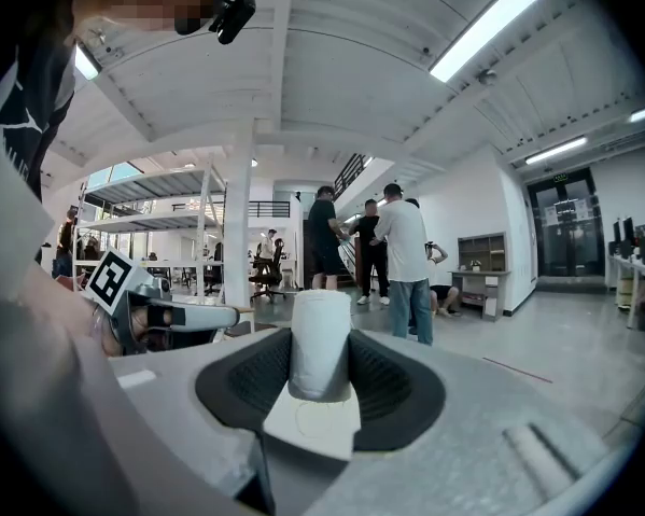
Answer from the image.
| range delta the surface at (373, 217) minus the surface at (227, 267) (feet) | 3 |
